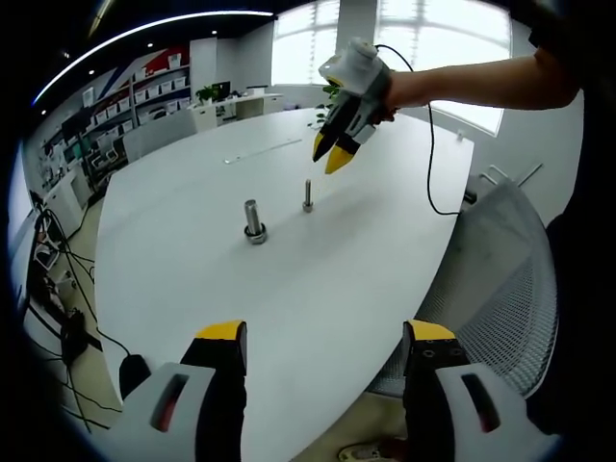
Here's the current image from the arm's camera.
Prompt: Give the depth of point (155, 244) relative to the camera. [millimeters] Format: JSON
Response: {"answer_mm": 284}

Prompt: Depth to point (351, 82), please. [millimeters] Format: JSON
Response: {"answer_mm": 191}

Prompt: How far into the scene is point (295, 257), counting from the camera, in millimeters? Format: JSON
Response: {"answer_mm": 290}

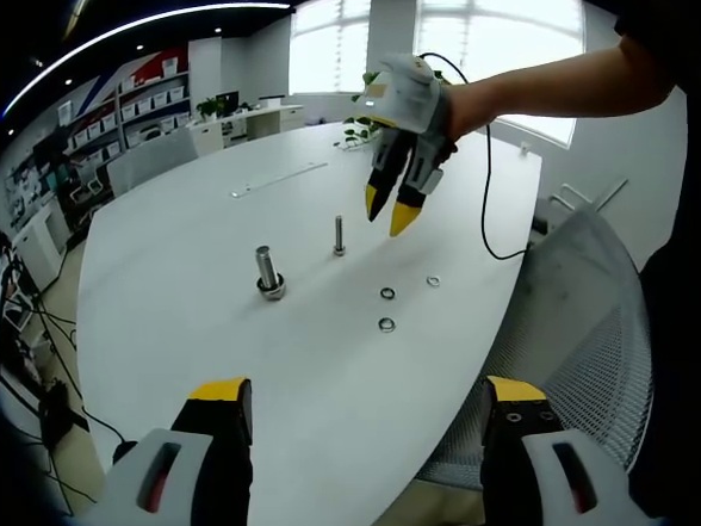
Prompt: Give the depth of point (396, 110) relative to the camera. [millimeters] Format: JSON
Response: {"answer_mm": 190}

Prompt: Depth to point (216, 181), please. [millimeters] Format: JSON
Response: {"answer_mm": 625}

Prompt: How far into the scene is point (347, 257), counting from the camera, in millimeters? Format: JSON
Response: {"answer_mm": 367}

